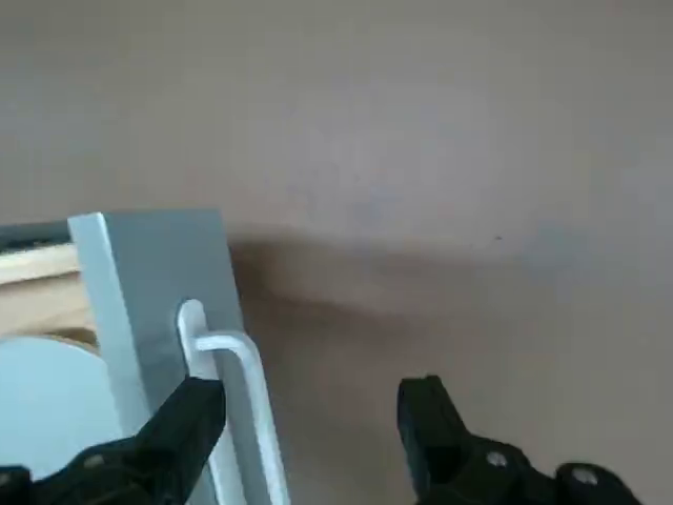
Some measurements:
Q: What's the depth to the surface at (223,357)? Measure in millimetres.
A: About 240 millimetres from the camera.
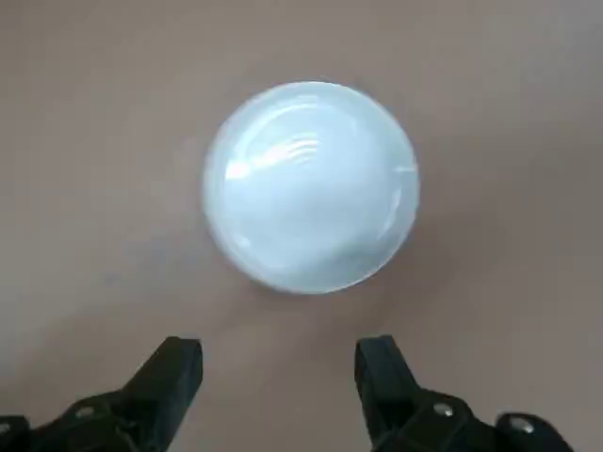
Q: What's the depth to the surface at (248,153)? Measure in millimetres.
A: About 328 millimetres from the camera.
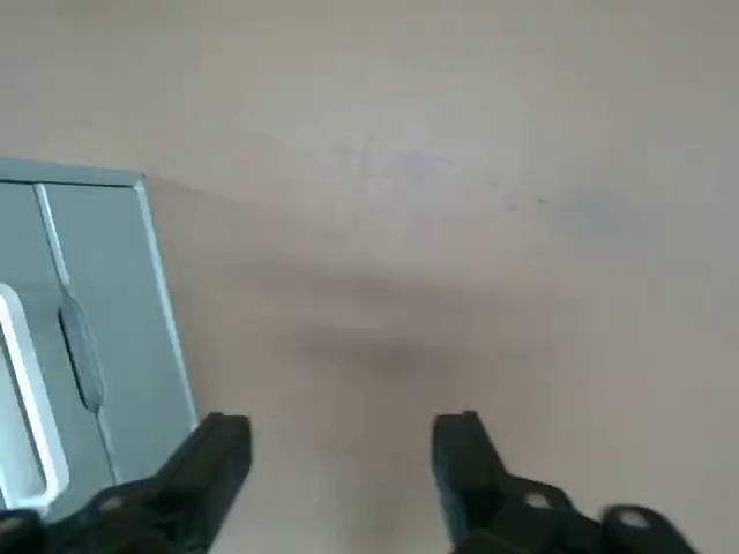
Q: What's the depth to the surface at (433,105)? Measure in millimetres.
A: About 515 millimetres from the camera.
